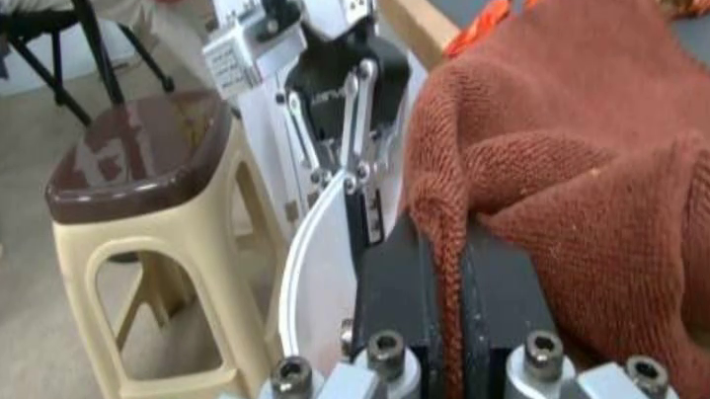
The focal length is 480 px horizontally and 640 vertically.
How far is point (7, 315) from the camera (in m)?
1.322
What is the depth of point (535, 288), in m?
0.101
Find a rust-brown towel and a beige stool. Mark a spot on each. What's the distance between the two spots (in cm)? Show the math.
Rust-brown towel: at (679, 204), depth ≈ 11.1 cm
Beige stool: at (146, 185), depth ≈ 79.3 cm
Offset in the image plane ≈ 48.6 cm
Depth offset = 79.3 - 11.1 = 68.2 cm
Straight-line distance = sqrt(offset in the image plane^2 + depth offset^2) = sqrt(48.6^2 + 68.2^2) = 83.7 cm
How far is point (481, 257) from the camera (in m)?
0.109
